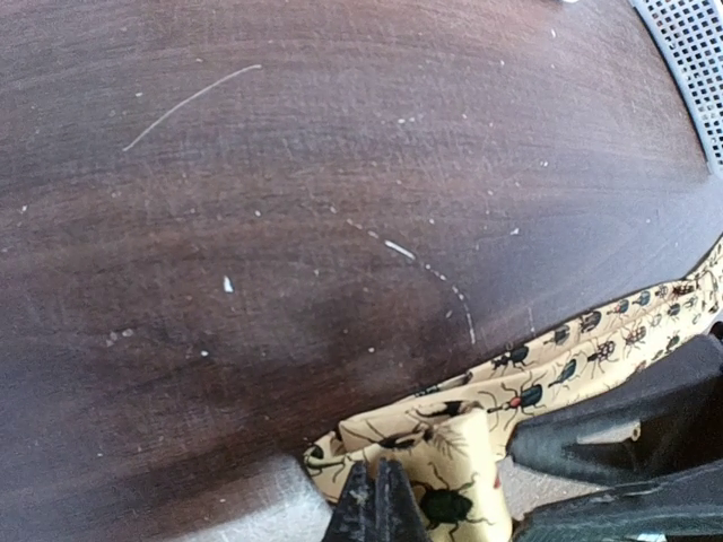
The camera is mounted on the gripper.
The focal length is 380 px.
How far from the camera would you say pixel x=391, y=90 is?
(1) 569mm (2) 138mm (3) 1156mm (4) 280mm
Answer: 2
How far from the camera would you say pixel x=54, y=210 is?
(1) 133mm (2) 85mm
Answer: 2
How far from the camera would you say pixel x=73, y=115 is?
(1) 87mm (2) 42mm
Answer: 1
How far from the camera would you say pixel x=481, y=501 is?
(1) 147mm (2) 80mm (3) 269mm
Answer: 2
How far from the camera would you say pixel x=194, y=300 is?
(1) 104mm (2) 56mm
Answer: 1
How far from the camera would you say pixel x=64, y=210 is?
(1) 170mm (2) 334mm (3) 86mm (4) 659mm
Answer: 3
